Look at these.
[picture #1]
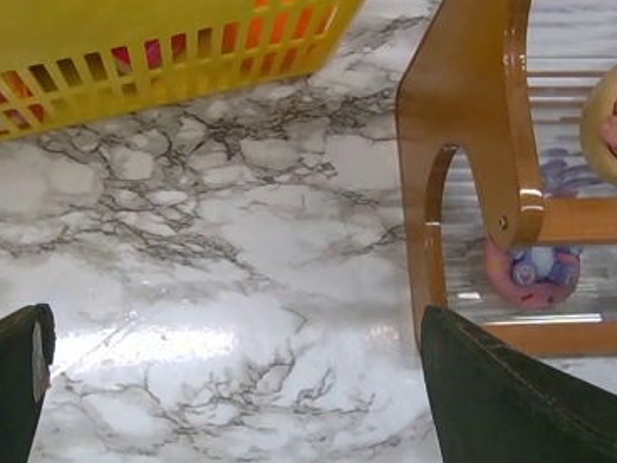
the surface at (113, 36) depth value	13.1in
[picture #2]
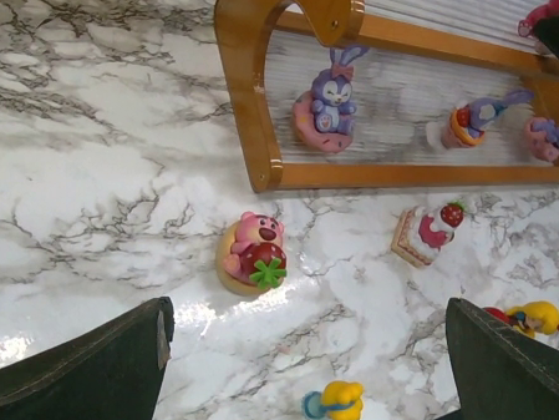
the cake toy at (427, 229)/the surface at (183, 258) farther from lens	the cake toy at (427, 229)
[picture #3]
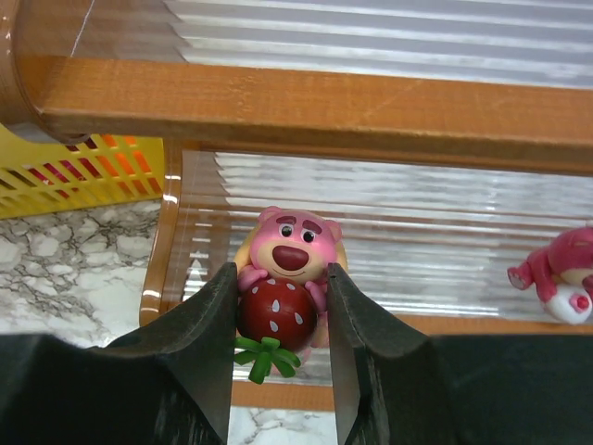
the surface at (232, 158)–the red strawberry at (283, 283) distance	12.6in
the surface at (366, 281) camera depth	14.9in
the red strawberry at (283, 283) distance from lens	5.4in
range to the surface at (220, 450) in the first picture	15.9in
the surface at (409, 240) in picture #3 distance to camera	15.6in
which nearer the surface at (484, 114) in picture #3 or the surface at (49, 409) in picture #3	the surface at (49, 409) in picture #3
